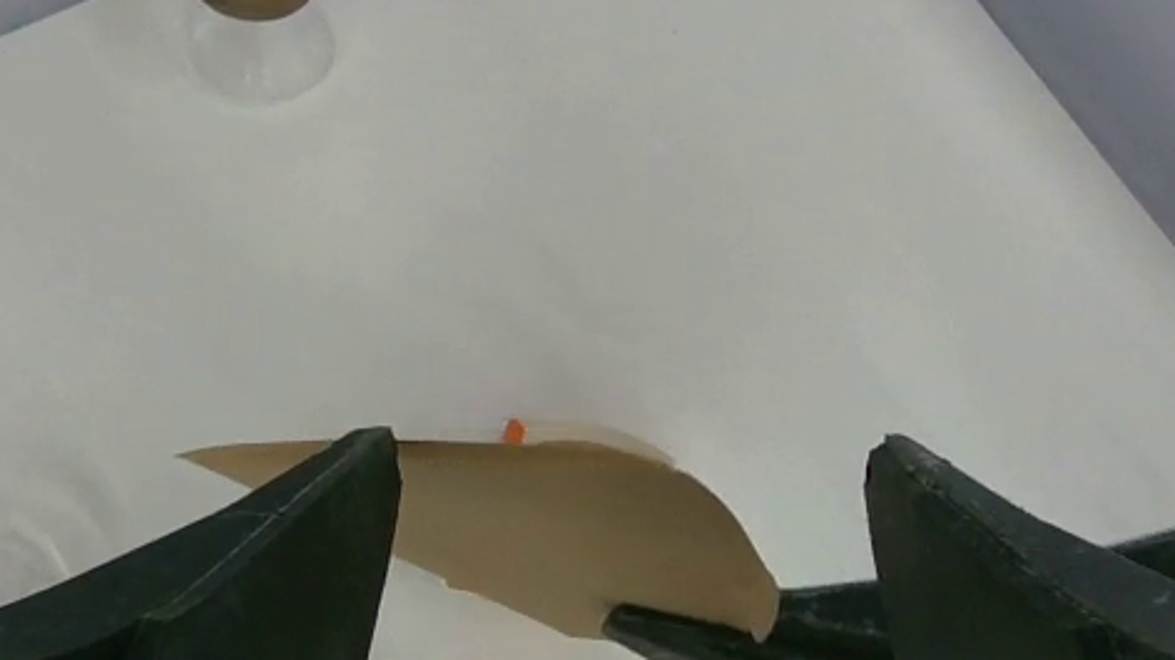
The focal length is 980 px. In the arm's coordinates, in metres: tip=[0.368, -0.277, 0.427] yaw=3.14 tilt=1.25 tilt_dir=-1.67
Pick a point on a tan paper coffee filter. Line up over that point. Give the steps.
Tan paper coffee filter: at (561, 559)
Spot straight below the gripper: (438, 634)
Gap right in the picture: about 0.001 m
Gap up in the picture: about -0.007 m (measured parallel to the ground, though from here the point appears above the landing spot)
Picture right, in the arm's axes = (cos(yaw), sin(yaw)) = (cos(3.14), sin(3.14)) = (-1.000, 0.002)
Picture up, in the arm's axes = (-sin(yaw), cos(yaw)) = (-0.002, -1.000)
Move = gap right * picture right + gap up * picture up = 0.001 * (-1.000, 0.002) + (-0.007) * (-0.002, -1.000) = (-0.001, 0.007) m
New position = tip + move = (0.368, -0.277) + (-0.001, 0.007) = (0.367, -0.270) m
Length of the move = sqrt((-0.001)^2 + 0.007^2) = 0.007 m
Lined up to begin with (within 0.02 m)? 0.007 < 0.02, so yes
